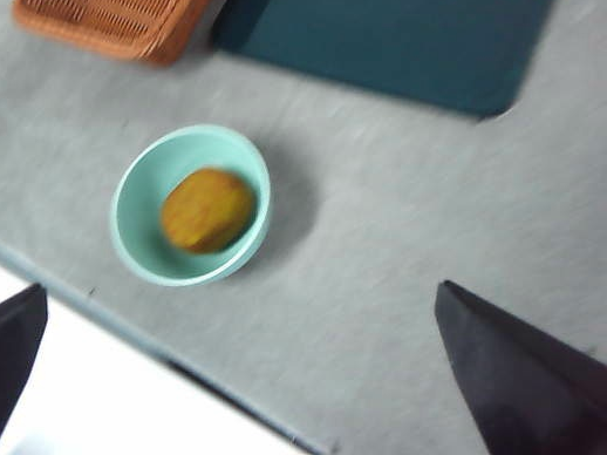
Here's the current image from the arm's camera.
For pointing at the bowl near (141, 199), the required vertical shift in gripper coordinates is down.
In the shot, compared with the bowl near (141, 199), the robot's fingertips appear lower.
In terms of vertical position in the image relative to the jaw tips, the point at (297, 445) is further down.
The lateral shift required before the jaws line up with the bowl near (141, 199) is 8.1 cm left.
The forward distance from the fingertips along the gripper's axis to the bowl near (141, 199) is 28.2 cm.
